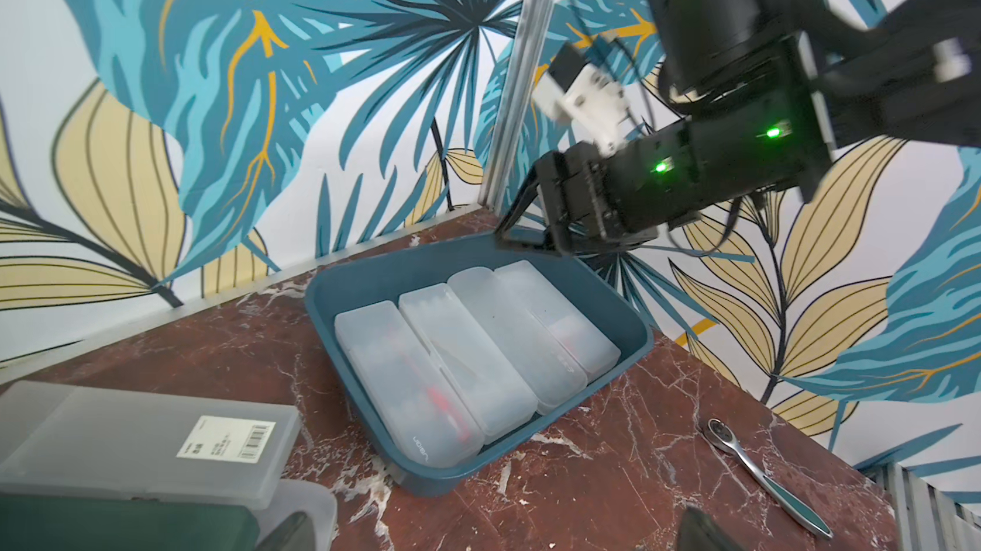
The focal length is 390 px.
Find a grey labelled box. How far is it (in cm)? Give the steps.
Location: (116, 439)
Edge pixels: (112, 498), (120, 390)
Size in pixels = √((120 - 112)² + (498 - 390)²) = 108 px
Actual size ≈ 8.2 cm
Distance from the camera = focal length · actual size / size in pixels = 390 · 8.2 / 108 = 29.6 cm
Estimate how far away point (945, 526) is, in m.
0.480
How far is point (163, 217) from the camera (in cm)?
39.0
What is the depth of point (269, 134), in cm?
42.8
